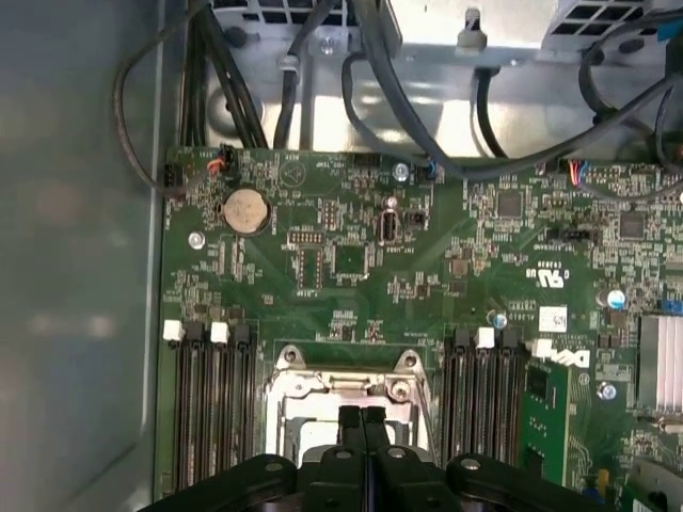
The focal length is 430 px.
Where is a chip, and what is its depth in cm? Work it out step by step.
Position in the image: (510, 197)
Edges: (509, 191), (509, 218)
Size in pixels = 218 − 191 = 27 px
Physical size ≈ 1.2 cm
Depth = focal length × physical size / size in pixels = 430 × 1.2 / 27 = 19.1 cm
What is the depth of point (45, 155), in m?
0.123
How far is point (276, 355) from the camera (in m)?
0.198
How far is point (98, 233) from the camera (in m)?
0.152
